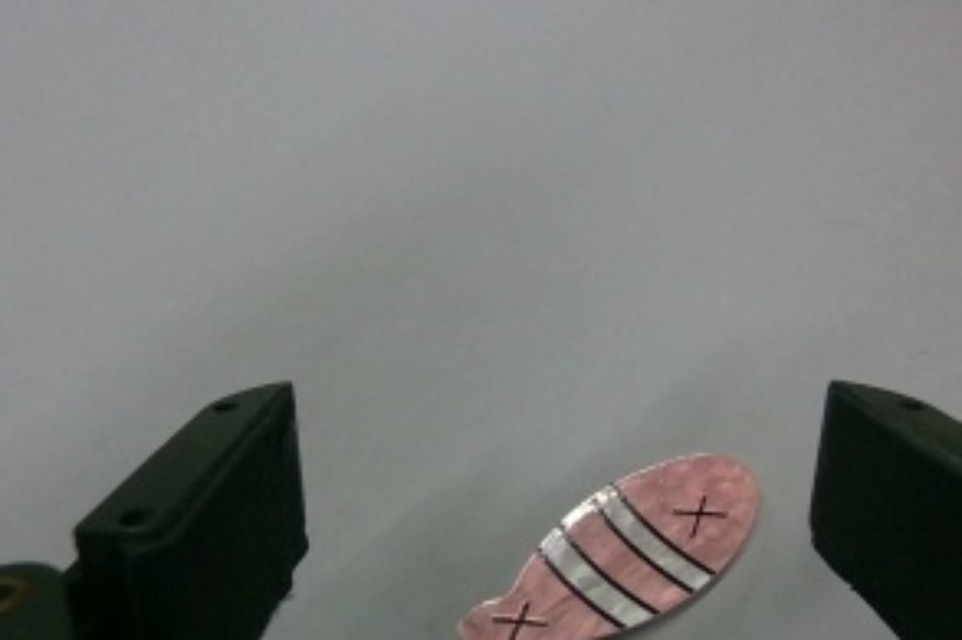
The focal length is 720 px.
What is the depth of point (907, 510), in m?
0.079
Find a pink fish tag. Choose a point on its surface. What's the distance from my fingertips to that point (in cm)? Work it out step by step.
Where the fingertips would meet: at (563, 421), depth ≈ 11.4 cm
Pink fish tag: at (645, 543), depth ≈ 12.6 cm
Ahead = object depth − fingertip depth = 12.6 − 11.4 = 1.2 cm
Right of the fingertips ≈ 1.6 cm
Down from the fingertips ≈ 2.2 cm
Straight-line distance = √(ahead² + right² + down²) = √(1.2² + 1.6² + 2.2²) = 3.0 cm
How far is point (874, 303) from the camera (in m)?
0.144
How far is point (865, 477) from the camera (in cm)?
8.6
